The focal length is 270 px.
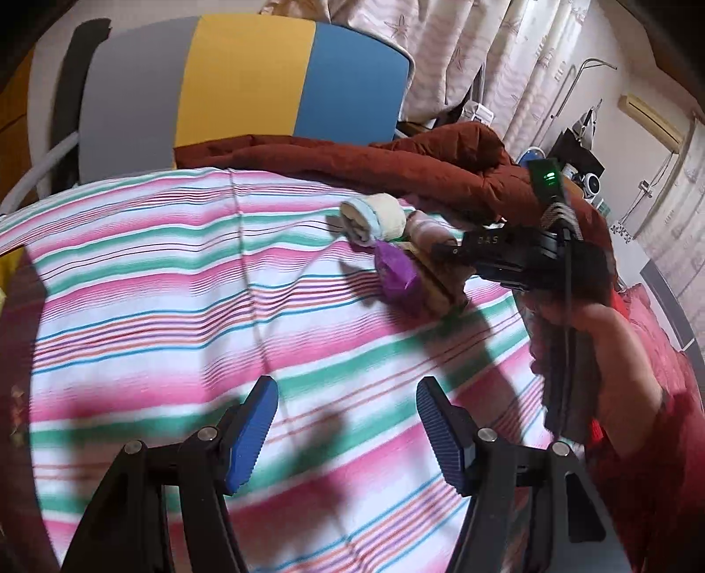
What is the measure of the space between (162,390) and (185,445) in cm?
9.3

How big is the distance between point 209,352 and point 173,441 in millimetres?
65

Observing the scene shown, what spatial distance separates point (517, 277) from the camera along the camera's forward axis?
16.4 cm

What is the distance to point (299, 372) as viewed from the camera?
16.5cm

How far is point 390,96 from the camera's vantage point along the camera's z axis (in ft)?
2.39

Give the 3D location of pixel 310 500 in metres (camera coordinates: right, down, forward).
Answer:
(-0.019, 0.103, 0.117)

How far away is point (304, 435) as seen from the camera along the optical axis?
0.14m

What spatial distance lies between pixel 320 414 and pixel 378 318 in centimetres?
9.6

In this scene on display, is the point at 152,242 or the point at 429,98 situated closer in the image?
the point at 152,242

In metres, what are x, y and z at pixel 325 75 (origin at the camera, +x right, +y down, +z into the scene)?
(-0.065, -0.721, 0.611)

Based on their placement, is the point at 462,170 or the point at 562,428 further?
the point at 462,170

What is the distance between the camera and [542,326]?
0.16m

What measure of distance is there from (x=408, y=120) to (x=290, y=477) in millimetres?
1323

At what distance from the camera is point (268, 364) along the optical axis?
161 millimetres

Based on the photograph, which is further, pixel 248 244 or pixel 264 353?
pixel 248 244

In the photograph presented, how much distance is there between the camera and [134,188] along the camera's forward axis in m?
0.24

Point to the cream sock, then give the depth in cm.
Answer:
(375, 216), 25.1 cm

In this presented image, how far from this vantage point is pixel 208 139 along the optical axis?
61.9cm
